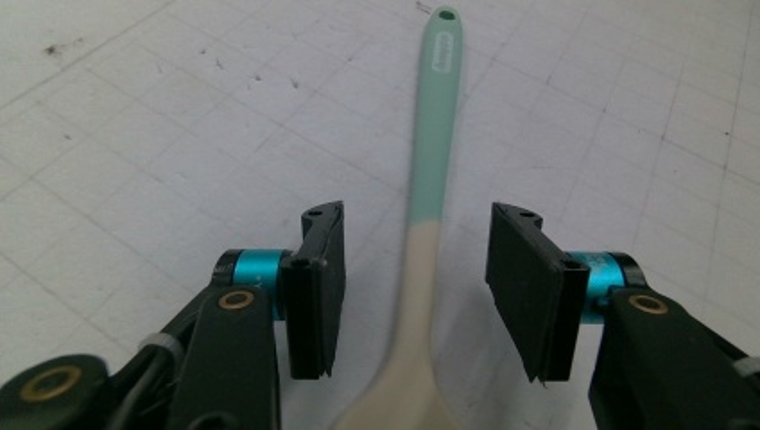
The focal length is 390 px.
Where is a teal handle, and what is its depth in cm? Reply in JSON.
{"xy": [436, 85], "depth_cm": 14.6}
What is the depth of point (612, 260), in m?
0.075
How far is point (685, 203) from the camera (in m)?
0.135
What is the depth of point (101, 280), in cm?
10.6
